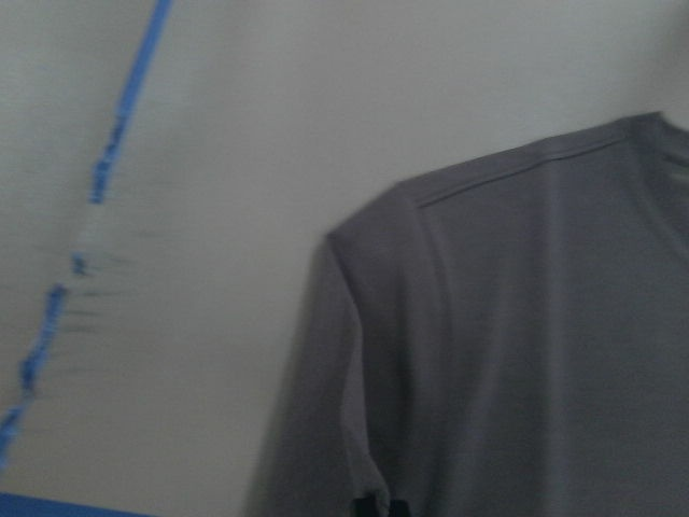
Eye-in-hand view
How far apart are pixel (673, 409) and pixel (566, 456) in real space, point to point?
64 mm
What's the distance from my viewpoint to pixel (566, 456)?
232 mm
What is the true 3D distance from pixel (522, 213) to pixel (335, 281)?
110 mm
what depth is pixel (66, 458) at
199 mm
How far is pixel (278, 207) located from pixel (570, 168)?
163 mm
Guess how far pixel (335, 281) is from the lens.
236 mm
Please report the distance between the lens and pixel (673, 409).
247 mm
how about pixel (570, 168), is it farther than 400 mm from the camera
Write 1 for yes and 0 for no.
0
